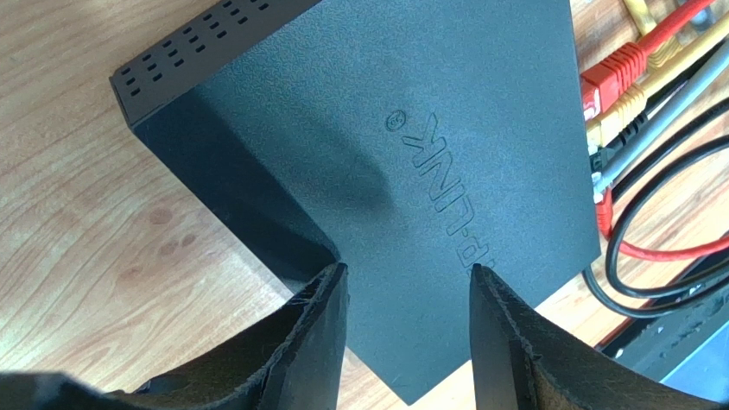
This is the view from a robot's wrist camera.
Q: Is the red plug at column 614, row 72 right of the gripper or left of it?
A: right
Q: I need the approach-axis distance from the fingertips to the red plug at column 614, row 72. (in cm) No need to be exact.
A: 7
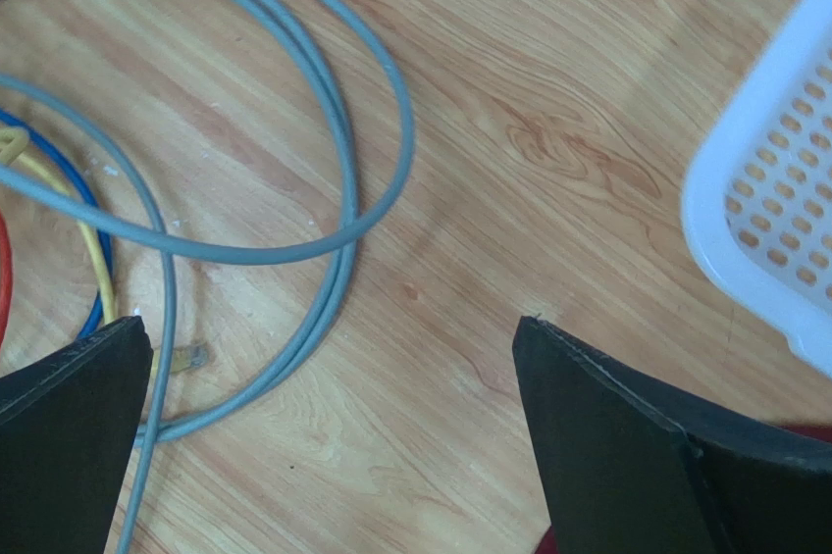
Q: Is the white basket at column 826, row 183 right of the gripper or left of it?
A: right
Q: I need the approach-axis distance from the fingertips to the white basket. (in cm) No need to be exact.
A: 14
